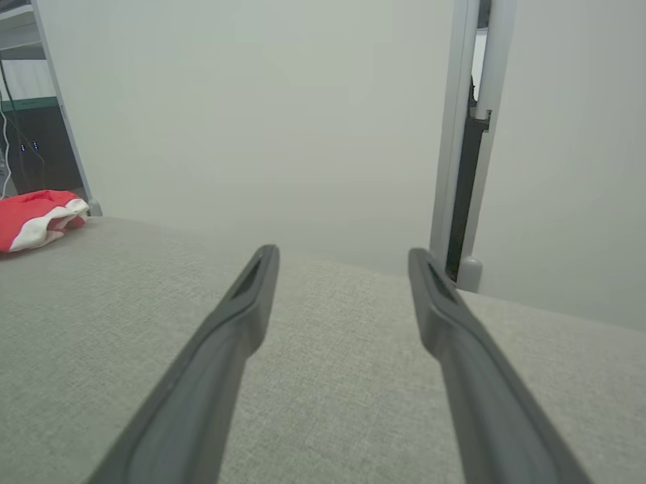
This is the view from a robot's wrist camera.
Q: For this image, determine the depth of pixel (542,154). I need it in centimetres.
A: ~49.7 centimetres.
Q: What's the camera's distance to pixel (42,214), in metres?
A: ~0.445 metres.
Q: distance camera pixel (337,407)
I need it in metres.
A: ~0.178 metres.
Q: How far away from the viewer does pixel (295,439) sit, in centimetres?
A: ~16.2 centimetres.
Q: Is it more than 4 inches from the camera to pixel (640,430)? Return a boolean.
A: True
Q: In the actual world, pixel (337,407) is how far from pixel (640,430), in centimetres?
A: ~16.7 centimetres.
